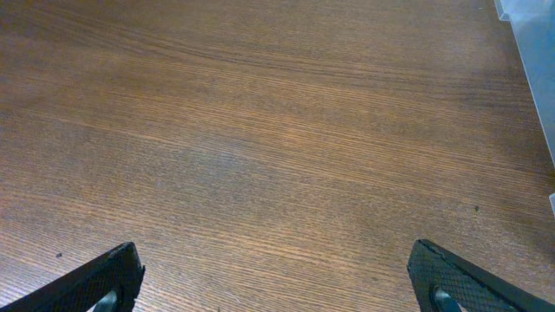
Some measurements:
[request] How far does the camera sit from the point at [231, 48]?
a) 0.629 m b) 1.268 m c) 0.312 m d) 0.155 m
[reply] c
[request] Is it the point at [300, 26] or the point at [479, 269] that's closer to the camera?
a) the point at [300, 26] b) the point at [479, 269]
[reply] b
[request] Camera-to-point at [473, 27] range?
a) 0.308 m b) 0.153 m c) 0.436 m d) 0.217 m
[reply] a
[request] Checking: how far is the point at [81, 38] from my camera right now?
a) 0.193 m b) 0.335 m
[reply] b
